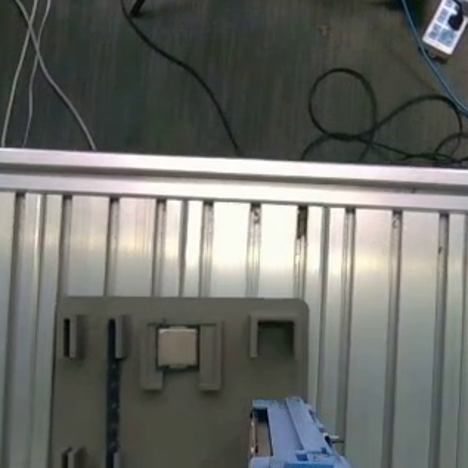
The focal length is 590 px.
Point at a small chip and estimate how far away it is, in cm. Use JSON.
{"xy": [177, 346], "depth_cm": 47.5}
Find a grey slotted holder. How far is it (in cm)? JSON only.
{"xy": [180, 408], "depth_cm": 48.1}
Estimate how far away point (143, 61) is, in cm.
135.4
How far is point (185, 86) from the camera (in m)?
1.353
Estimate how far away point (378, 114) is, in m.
1.353
